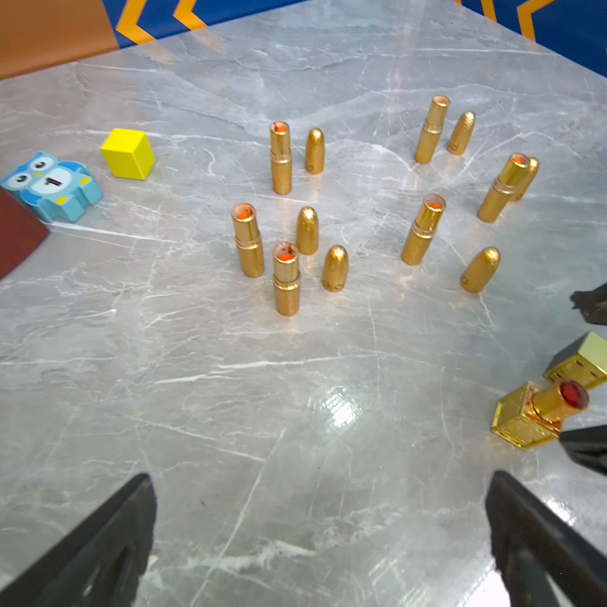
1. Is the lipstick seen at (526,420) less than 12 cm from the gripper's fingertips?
No.
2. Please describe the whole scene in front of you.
A grey marble-patterned surface holds a scattering of gold tubes with reddish tips and rounded gold pieces beside them. A yellow block and a blue owl figure sit on the left, next to part of a dark red object. Shiny gold square pieces and dark shapes are on the right, and black gripper fingers show at the bottom.
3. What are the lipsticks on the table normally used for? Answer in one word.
Makeup
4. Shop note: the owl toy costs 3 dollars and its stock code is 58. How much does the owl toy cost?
The owl toy costs 3 dollars.
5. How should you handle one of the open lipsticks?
Grip it gently by its gold tube and avoid touching the coloured tip.
